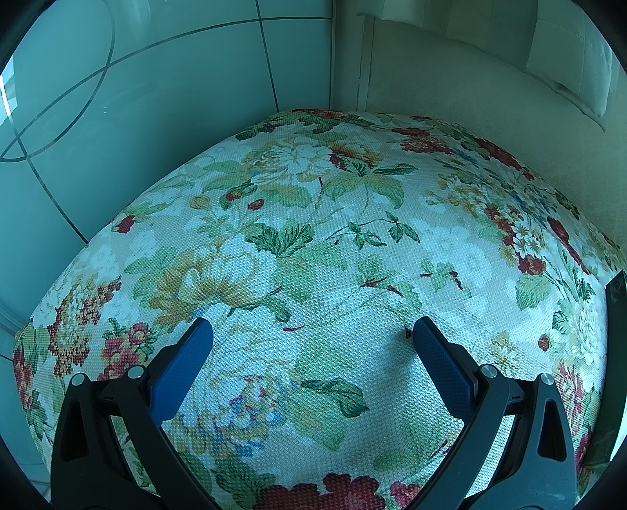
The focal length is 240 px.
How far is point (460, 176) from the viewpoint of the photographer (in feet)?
0.635

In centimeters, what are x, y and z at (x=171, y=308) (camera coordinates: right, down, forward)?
(-8.0, 3.0, 11.7)

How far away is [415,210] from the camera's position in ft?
0.529

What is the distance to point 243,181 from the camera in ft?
0.585

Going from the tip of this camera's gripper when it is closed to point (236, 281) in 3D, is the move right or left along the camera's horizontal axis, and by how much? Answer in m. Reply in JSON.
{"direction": "left", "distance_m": 0.042}

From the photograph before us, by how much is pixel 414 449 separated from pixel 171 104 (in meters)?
0.363

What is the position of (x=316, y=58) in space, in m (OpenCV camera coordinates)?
(0.006, -0.361, 0.336)

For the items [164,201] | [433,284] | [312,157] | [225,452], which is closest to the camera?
[225,452]

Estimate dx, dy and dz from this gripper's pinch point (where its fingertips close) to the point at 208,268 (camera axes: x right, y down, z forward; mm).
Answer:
(-61, -27, 2)

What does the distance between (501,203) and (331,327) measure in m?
0.198

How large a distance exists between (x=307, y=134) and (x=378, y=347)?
0.208 m

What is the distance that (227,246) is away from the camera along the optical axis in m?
0.142

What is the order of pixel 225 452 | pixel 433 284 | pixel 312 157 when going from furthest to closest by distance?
pixel 312 157 → pixel 433 284 → pixel 225 452

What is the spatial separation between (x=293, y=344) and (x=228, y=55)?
1.110ft

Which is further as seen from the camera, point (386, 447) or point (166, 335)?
point (166, 335)

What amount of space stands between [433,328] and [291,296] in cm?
7.1

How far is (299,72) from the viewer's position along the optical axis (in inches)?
13.18

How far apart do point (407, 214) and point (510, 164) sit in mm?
275

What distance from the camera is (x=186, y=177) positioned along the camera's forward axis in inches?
7.32

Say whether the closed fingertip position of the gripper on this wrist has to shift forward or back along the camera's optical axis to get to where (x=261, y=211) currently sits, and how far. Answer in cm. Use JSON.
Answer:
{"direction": "forward", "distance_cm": 2.8}

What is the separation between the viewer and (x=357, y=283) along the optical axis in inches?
5.01

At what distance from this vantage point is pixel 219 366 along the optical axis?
101 millimetres

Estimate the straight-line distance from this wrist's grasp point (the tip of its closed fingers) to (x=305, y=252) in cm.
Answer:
3.8

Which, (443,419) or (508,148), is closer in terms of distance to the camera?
(443,419)

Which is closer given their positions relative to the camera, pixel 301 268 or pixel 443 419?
pixel 443 419

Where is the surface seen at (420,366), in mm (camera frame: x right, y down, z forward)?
(52, 54, 100)

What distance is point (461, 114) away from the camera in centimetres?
32.7
